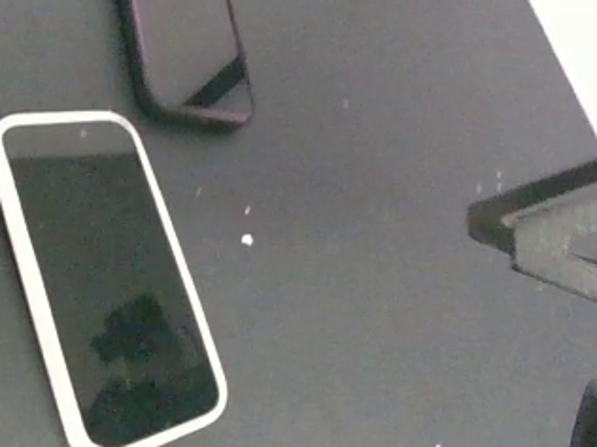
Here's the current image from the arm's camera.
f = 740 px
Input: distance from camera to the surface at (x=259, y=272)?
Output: around 392 mm
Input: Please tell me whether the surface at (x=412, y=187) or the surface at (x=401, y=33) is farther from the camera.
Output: the surface at (x=401, y=33)
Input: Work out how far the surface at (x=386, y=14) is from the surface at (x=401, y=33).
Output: around 19 mm
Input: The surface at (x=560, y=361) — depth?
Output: around 551 mm
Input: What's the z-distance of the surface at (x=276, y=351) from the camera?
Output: around 378 mm
